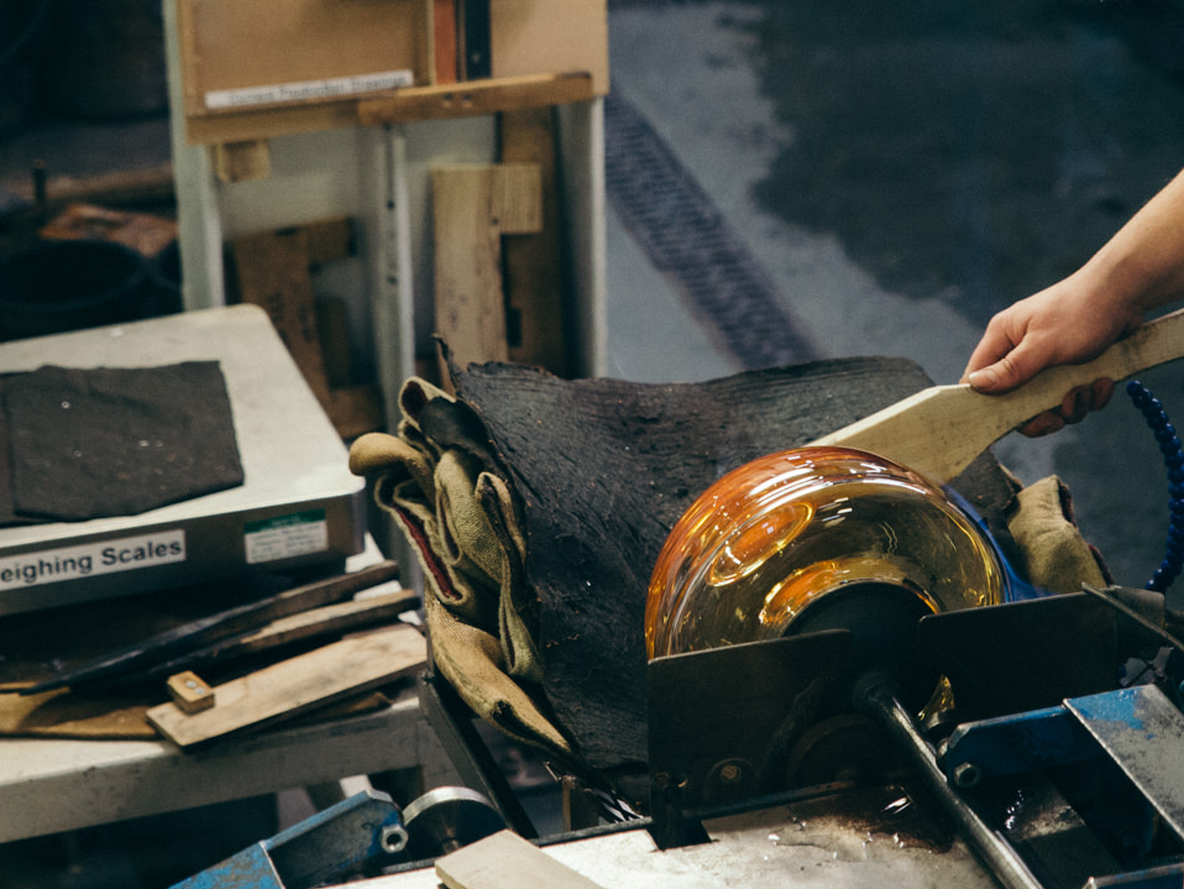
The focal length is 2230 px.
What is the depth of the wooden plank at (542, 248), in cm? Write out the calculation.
Edges: (527, 108), (537, 367)
Real span ≈ 35.5 cm
Span in pixels = √((537 - 527)² + (367 - 108)²) = 259 px
Distance = focal length × real span / span in pixels = 2230 × 35.5 / 259 = 305.7 cm
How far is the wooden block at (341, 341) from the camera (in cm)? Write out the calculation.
Edges: (327, 295), (345, 386)
Real span ≈ 13.0 cm
Span in pixels = √((345 - 327)² + (386 - 295)²) = 93 px
Distance = focal length × real span / span in pixels = 2230 × 13.0 / 93 = 311.7 cm
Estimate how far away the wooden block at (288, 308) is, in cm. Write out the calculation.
Edges: (295, 228), (327, 412)
Real span ≈ 25.2 cm
Span in pixels = √((327 - 295)² + (412 - 228)²) = 187 px
Distance = focal length × real span / span in pixels = 2230 × 25.2 / 187 = 300.5 cm
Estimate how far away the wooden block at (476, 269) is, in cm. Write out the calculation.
Edges: (483, 164), (488, 362)
Real span ≈ 26.4 cm
Span in pixels = √((488 - 483)² + (362 - 164)²) = 198 px
Distance = focal length × real span / span in pixels = 2230 × 26.4 / 198 = 297.3 cm
